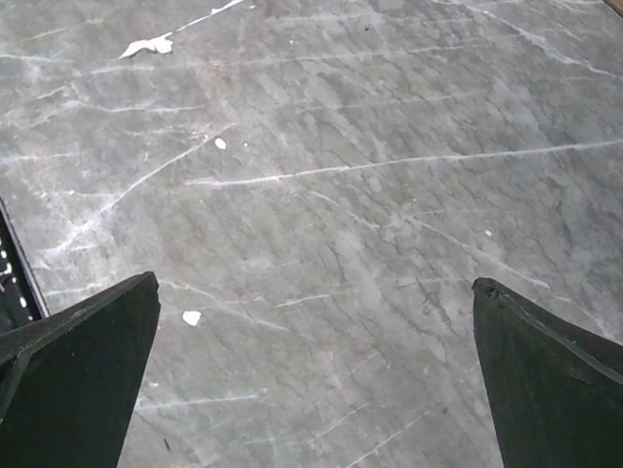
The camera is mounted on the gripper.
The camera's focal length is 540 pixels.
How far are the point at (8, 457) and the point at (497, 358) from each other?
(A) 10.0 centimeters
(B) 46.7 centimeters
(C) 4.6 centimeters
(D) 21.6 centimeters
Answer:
A
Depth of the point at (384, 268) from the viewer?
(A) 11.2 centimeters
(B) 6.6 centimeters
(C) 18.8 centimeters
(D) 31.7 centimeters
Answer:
D
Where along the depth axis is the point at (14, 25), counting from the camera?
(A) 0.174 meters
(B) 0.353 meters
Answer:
B
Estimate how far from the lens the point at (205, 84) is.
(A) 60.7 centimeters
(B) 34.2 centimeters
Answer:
B
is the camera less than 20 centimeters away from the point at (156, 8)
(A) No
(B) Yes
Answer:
A
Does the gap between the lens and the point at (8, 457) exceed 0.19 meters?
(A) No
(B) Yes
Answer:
A
